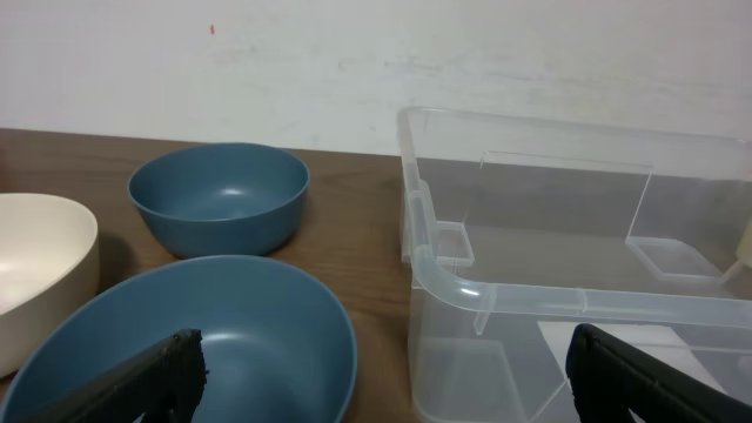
How much space is there between your fingertips and the white bowl located at x=48, y=225?
36.8 centimeters
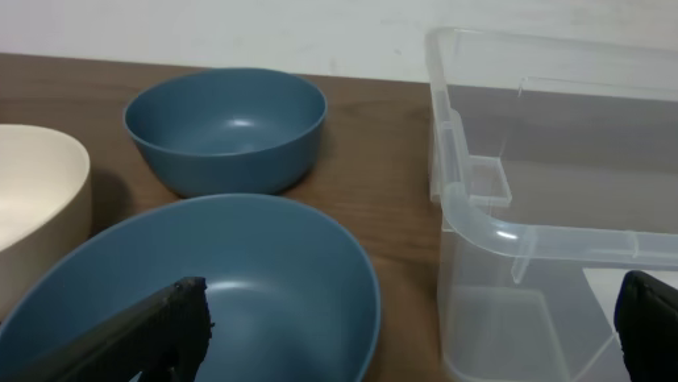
How much space is there between your fingertips and the white bowl located at x=34, y=160?
36.8 centimeters
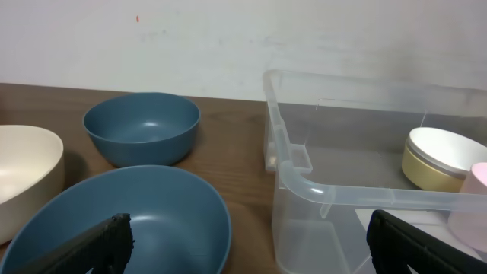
How much space is there between your fingertips and the white bowl located at x=31, y=145?
36.8 centimeters
